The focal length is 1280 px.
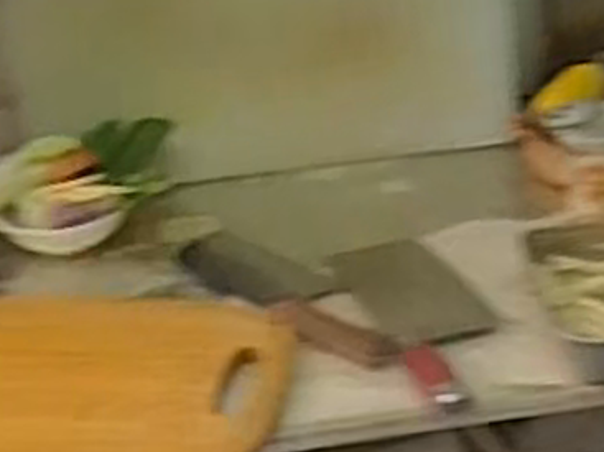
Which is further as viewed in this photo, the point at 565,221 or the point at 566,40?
the point at 566,40

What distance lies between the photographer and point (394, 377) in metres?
0.991

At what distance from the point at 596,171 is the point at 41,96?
1.757 ft

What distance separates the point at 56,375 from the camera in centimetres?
100.2

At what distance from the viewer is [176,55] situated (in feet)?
4.159

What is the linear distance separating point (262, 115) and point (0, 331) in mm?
377

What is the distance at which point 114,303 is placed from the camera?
1055 mm

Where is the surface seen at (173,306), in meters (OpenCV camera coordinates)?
(-0.105, 0.066, 1.056)

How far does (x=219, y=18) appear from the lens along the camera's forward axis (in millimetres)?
1255

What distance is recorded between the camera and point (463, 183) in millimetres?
1233

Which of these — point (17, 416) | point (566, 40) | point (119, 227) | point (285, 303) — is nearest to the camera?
point (17, 416)

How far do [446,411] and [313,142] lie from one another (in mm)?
425

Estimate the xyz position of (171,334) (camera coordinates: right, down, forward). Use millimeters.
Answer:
(-104, 87, 1033)

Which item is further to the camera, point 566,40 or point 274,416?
point 566,40

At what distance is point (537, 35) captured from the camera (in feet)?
4.428

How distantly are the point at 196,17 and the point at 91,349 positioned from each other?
38.9cm

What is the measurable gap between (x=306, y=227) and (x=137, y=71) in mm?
228

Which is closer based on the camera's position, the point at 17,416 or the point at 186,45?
the point at 17,416

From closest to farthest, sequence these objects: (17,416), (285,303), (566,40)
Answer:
(17,416) < (285,303) < (566,40)

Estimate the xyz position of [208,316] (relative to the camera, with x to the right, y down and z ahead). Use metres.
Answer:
(-0.077, 0.074, 1.050)

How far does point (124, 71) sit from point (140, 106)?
38 millimetres

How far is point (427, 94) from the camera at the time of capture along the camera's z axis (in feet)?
4.088

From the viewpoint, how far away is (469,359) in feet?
3.304
